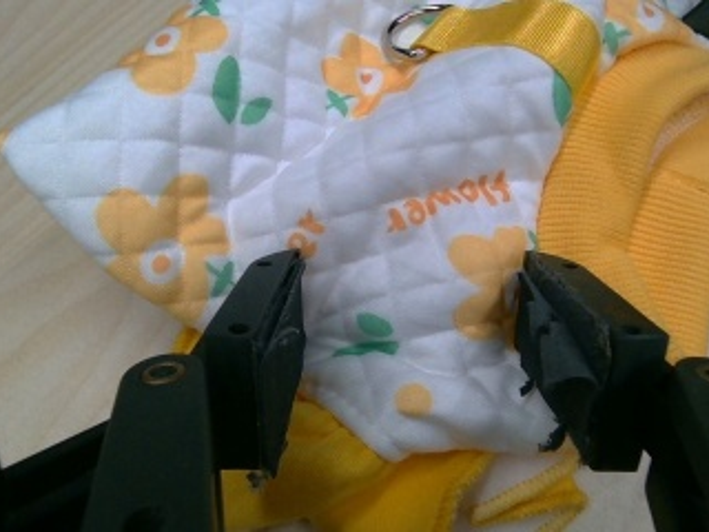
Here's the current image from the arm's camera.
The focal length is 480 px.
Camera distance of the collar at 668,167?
Roughly 103 millimeters from the viewpoint.
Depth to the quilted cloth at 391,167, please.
95 millimeters, roughly.
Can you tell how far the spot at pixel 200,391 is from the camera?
Roughly 61 millimeters from the viewpoint.
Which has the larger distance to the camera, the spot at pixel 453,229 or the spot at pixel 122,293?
Looks like the spot at pixel 122,293.
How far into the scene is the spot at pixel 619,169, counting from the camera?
About 98 millimeters from the camera.
